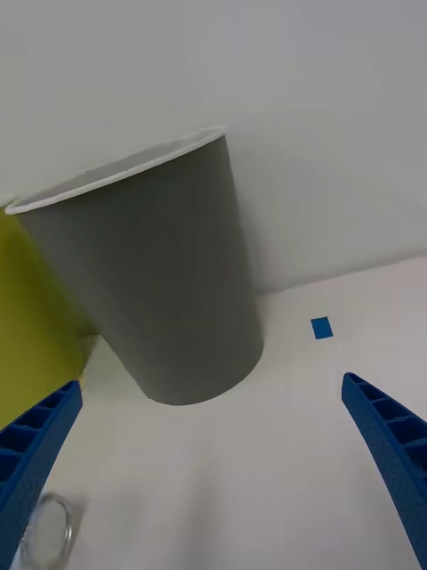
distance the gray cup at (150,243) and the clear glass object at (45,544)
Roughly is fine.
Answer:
My estimate is 23 centimeters.
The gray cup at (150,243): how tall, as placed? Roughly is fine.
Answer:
It's 23 centimeters tall.
